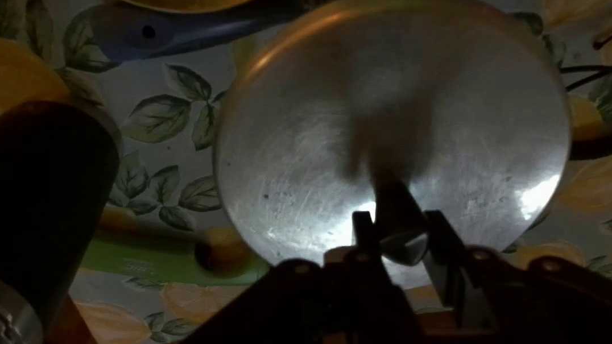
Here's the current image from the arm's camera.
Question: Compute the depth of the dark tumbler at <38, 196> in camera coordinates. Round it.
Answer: around 21 cm

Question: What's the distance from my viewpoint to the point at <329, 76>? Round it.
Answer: around 15 cm

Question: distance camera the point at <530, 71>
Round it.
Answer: around 15 cm

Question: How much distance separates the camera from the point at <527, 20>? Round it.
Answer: around 28 cm

